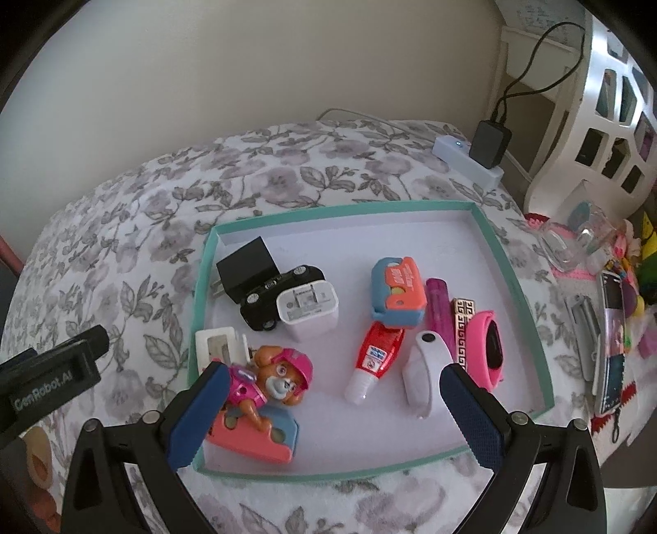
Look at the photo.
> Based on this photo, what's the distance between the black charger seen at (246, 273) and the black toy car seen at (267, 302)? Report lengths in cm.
3.7
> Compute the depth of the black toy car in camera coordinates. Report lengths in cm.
19.3
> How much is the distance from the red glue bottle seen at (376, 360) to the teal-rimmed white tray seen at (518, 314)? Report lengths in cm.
14.9
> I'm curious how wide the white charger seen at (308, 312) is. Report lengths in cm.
4.2
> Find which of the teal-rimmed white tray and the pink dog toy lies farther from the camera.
teal-rimmed white tray
